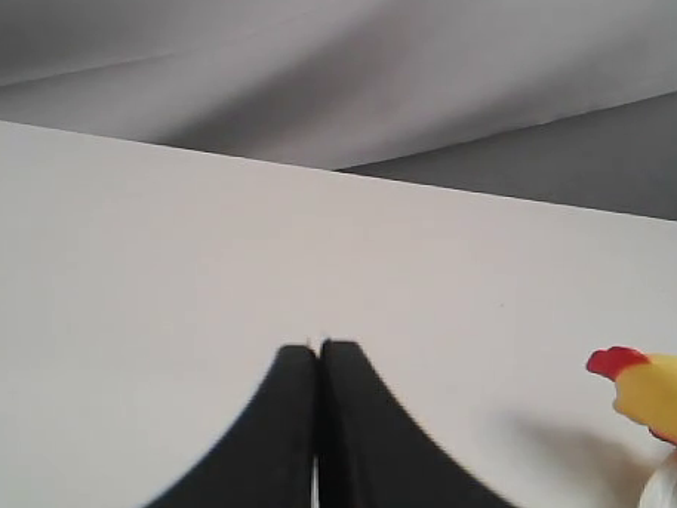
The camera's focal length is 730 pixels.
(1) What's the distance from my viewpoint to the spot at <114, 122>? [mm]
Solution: 772
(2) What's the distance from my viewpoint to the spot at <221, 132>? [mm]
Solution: 809
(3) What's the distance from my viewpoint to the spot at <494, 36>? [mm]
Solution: 803
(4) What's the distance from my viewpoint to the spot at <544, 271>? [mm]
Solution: 571
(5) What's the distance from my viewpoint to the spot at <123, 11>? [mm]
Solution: 701
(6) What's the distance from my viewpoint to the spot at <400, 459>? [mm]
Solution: 80
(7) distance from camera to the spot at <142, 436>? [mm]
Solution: 373
